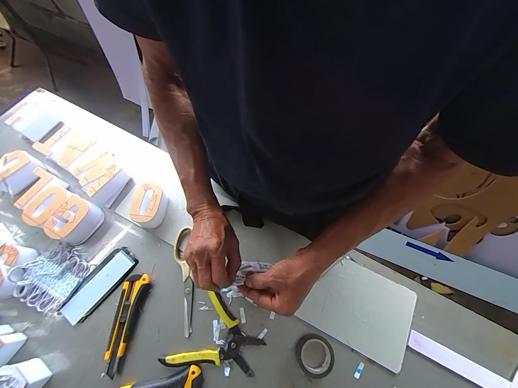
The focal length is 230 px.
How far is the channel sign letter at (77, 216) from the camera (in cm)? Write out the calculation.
Opposite edges: (92, 203), (57, 240)
Physical size across the line of sight: about 10.2 cm
Apparent size = sqrt((92 - 57)^2 + (240 - 203)^2) = 51 px
Depth = focal length * physical size / apparent size = 230 * 10.2 / 51 = 46.0 cm
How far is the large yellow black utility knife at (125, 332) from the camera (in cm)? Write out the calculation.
Opposite edges: (145, 273), (105, 374)
Physical size across the line of sight: about 19.0 cm
Apparent size = sqrt((145 - 105)^2 + (374 - 273)^2) = 109 px
Depth = focal length * physical size / apparent size = 230 * 19.0 / 109 = 40.1 cm
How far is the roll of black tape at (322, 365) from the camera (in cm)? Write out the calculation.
Opposite edges: (314, 333), (314, 378)
Physical size across the line of sight: about 7.6 cm
Apparent size = 378 - 333 = 45 px
Depth = focal length * physical size / apparent size = 230 * 7.6 / 45 = 38.8 cm
